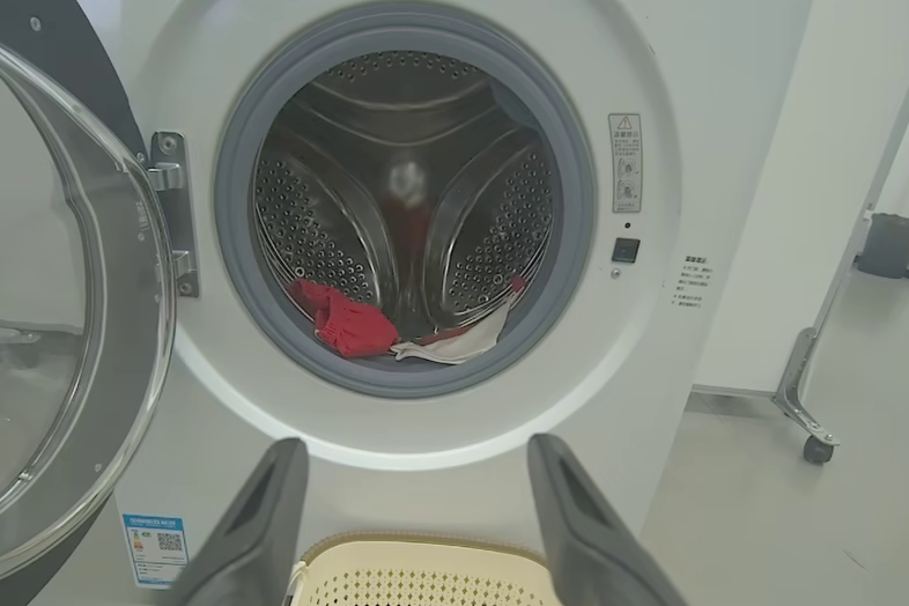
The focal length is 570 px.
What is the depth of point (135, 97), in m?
0.423
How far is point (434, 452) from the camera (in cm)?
56.0
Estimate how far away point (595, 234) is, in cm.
48.1
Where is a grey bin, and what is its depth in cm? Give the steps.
Position in the image: (898, 233)
Endpoints: (882, 276), (902, 217)
Apparent size = sqrt((902 - 882)^2 + (276 - 217)^2) = 62 px
Real size ≈ 27.8 cm
Depth = focal length * real size / apparent size = 570 * 27.8 / 62 = 255.6 cm
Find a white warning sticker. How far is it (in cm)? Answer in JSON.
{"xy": [153, 533], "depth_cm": 60.5}
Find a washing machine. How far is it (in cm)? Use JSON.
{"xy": [34, 154], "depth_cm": 29.8}
